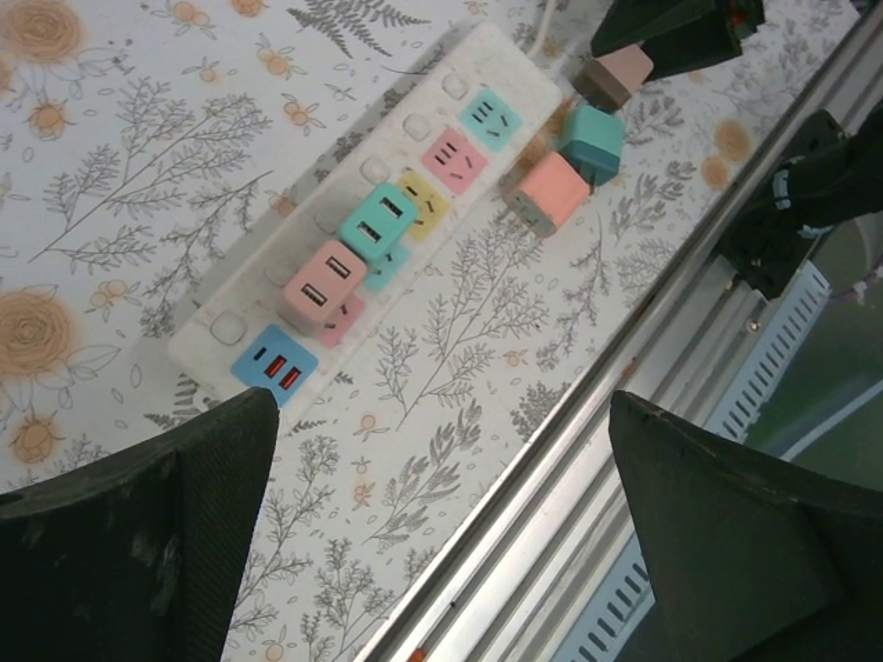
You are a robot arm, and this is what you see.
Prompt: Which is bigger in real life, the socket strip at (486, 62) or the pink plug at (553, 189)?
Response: the socket strip

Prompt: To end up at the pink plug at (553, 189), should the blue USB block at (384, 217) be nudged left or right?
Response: right

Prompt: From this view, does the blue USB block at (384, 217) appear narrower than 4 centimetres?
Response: yes

